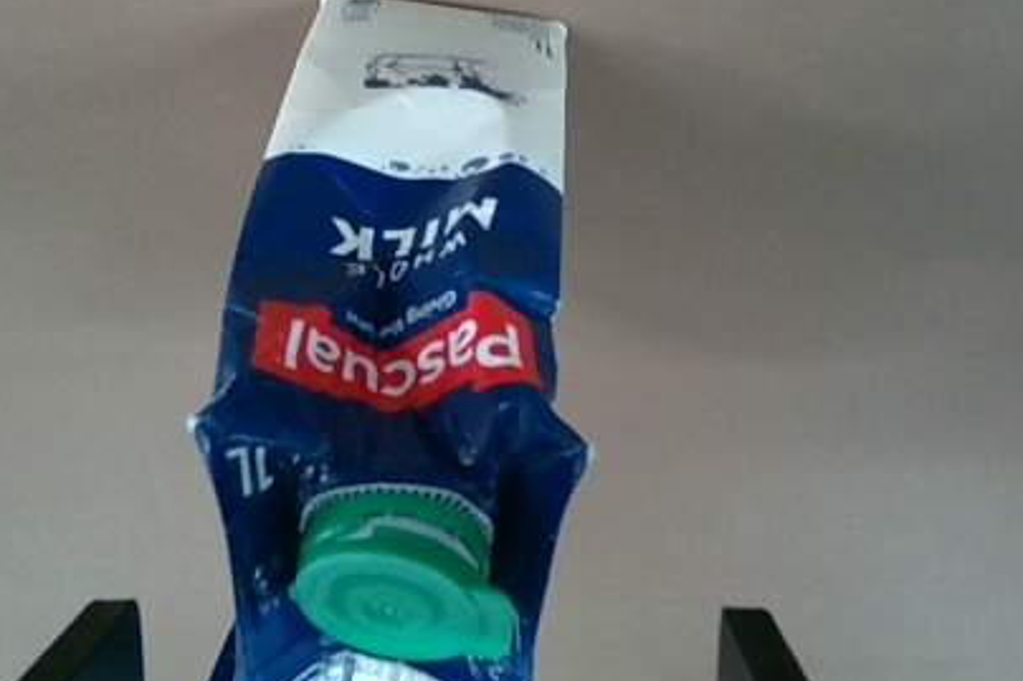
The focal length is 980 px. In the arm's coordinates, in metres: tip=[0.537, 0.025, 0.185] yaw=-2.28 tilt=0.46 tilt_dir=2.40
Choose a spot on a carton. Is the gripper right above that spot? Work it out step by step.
Carton: at (398, 401)
Where the gripper would land: (440, 631)
Error right in the image ≈ -0.007 m
Error up in the image ≈ 0.031 m
Image right, in the arm's axes = (cos(yaw), sin(yaw)) = (cos(-2.28), sin(-2.28)) = (-0.651, -0.759)
Image up, in the arm's axes = (-sin(yaw), cos(yaw)) = (0.759, -0.651)
Move = error right × image right + error up × image up = -0.007 × (-0.651, -0.759) + 0.031 × (0.759, -0.651) = (0.028, -0.015) m
Goal = tip + move = (0.537, 0.025) + (0.028, -0.015) = (0.565, 0.010) m
Distance to move = √(0.028² + (-0.015)²) = 0.032 m
Lined up (within 0.02 m)? 0.032 ≥ 0.02, so no
